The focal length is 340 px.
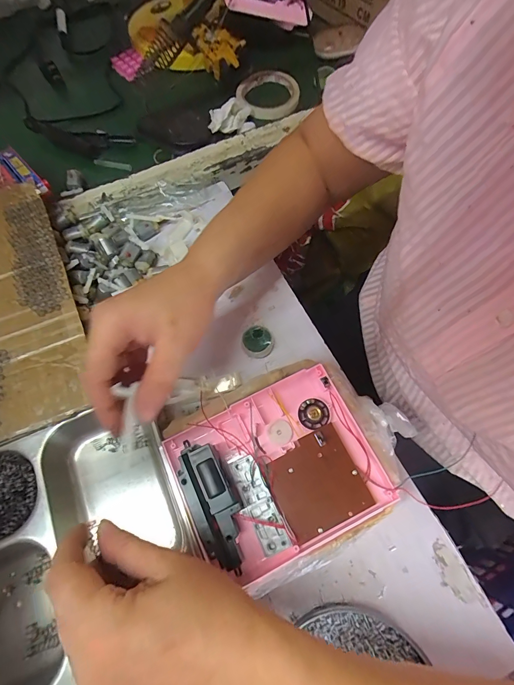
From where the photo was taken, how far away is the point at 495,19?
17.3cm

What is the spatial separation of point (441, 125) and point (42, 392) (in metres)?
0.375

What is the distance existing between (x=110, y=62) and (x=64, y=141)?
0.229m

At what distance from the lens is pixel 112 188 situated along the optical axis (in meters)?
0.449

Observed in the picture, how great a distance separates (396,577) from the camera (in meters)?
0.295

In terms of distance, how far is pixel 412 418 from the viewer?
1.250 feet

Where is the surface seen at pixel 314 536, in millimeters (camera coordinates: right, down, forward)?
(47, 157, 277)

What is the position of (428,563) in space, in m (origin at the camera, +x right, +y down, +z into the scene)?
(0.150, 0.193, 0.300)

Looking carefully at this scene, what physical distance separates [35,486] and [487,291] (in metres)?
0.393

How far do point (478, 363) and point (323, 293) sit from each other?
81.2 centimetres

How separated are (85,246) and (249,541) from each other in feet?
1.178

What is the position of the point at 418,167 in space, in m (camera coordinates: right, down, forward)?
(0.105, -0.114, 0.223)

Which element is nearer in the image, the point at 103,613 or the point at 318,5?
the point at 103,613

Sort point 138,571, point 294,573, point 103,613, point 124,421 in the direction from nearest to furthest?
point 103,613 → point 138,571 → point 124,421 → point 294,573

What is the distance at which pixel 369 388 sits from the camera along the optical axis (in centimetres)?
51.5

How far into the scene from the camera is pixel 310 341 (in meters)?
0.372

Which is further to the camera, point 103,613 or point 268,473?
point 268,473

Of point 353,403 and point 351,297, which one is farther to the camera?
point 351,297

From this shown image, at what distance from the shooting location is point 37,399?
31.8 centimetres

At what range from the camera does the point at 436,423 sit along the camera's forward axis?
358 millimetres

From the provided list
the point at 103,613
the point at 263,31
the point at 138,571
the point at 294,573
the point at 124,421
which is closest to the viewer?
the point at 103,613

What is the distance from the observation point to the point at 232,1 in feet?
1.642

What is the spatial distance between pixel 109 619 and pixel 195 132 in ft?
1.783
